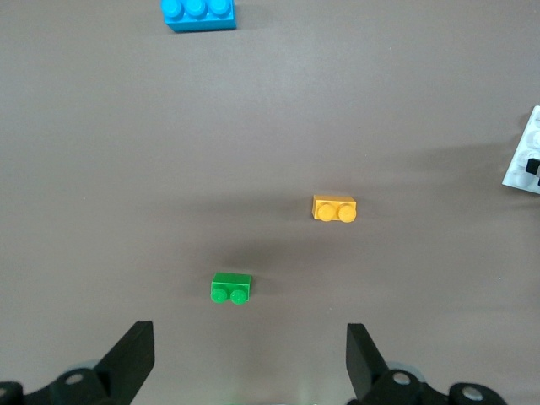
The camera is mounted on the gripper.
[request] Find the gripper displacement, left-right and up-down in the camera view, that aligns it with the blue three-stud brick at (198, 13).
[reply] Left by 8.7 centimetres, up by 29.1 centimetres.
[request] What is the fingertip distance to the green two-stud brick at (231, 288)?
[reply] 37.8 centimetres.
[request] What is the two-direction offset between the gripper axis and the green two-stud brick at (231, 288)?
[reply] Left by 5.7 centimetres, down by 10.4 centimetres.
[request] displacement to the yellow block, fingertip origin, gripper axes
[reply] Right by 10.3 centimetres, up by 2.9 centimetres, forward by 33.4 centimetres.
